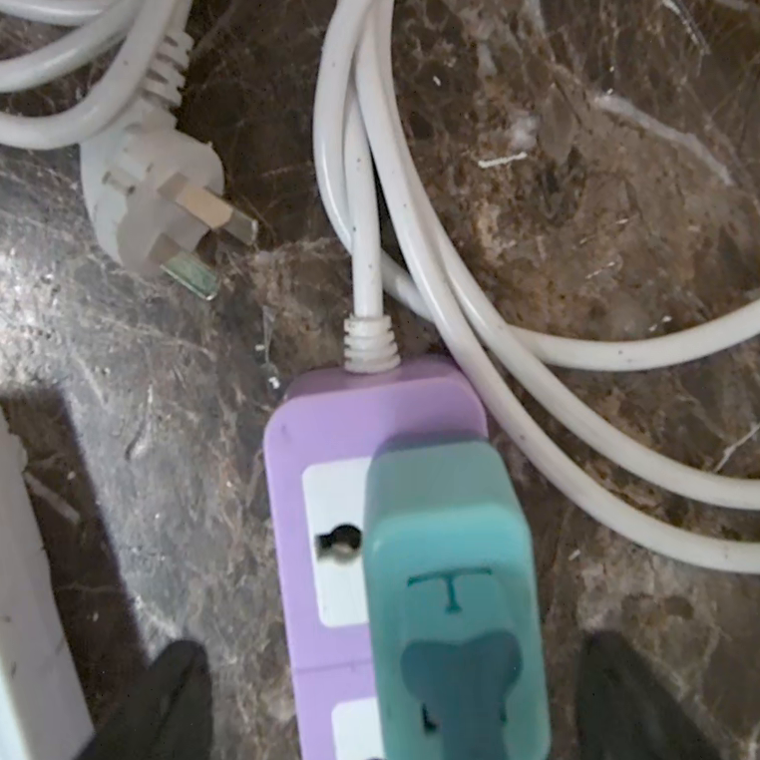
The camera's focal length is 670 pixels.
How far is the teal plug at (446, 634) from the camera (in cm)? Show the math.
Actual size ≈ 2.5 cm
Opposite edges: (371, 643), (538, 625)
Apparent size = √((538 − 371)² + (643 − 625)²) = 168 px
Distance = focal length × actual size ÷ apparent size = 670 × 2.5 ÷ 168 = 10.0 cm
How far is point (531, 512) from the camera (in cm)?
17.7
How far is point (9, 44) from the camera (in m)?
0.17
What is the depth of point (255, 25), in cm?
17.1
